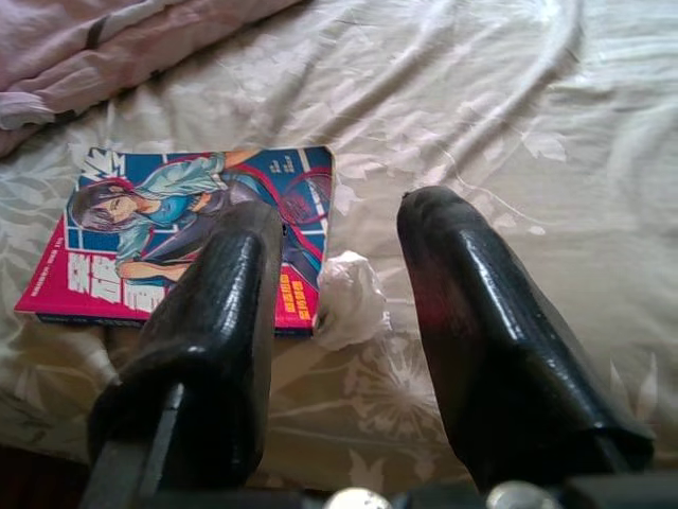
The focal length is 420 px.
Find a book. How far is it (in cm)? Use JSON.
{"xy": [138, 220], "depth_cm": 31.5}
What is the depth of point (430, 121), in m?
0.370
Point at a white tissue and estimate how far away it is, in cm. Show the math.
Position in the image: (352, 306)
Opposite edges: (331, 258), (357, 343)
Apparent size = √((357 − 331)² + (343 − 258)²) = 89 px
True size ≈ 5.7 cm
Distance from the camera = focal length × true size / apparent size = 420 × 5.7 / 89 = 26.9 cm
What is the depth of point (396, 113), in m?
0.378
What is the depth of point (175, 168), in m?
0.340
